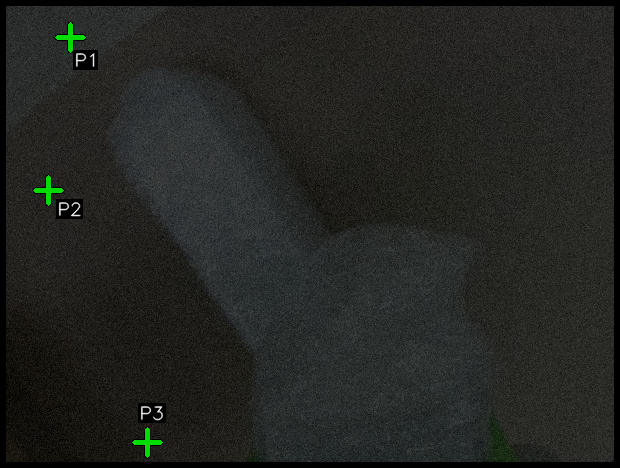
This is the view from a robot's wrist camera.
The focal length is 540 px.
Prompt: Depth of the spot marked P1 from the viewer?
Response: 1.208 m

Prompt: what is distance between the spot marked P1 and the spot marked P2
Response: 1.082 m

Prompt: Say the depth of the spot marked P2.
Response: 0.335 m

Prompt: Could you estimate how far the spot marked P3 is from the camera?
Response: 0.373 m

